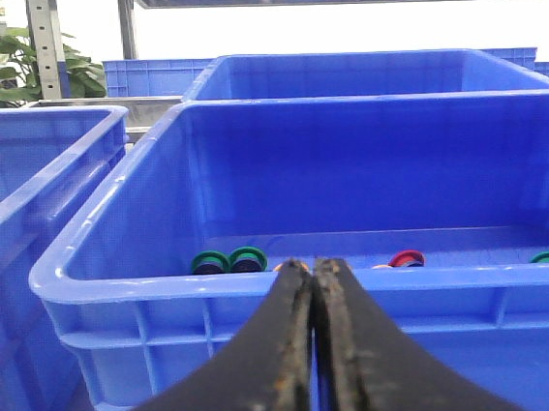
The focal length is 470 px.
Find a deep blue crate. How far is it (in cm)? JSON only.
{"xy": [418, 72], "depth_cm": 80.9}
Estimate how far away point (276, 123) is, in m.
0.495
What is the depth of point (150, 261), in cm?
35.0
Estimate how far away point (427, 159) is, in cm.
51.8
